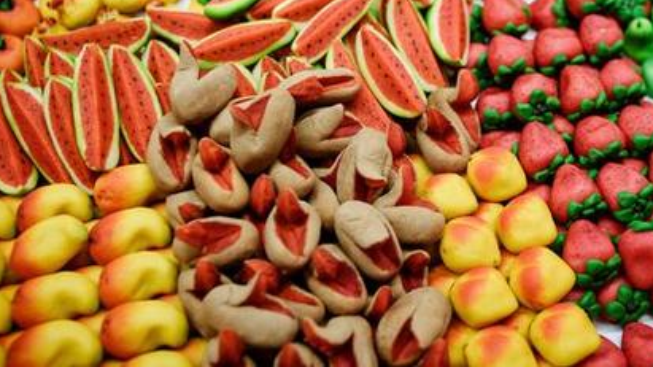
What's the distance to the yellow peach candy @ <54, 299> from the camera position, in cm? 36.8
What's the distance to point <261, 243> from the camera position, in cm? 37.5
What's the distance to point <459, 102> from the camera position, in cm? 45.0
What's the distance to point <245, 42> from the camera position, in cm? 45.1
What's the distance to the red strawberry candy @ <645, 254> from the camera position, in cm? 39.7
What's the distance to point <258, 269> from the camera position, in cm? 35.9
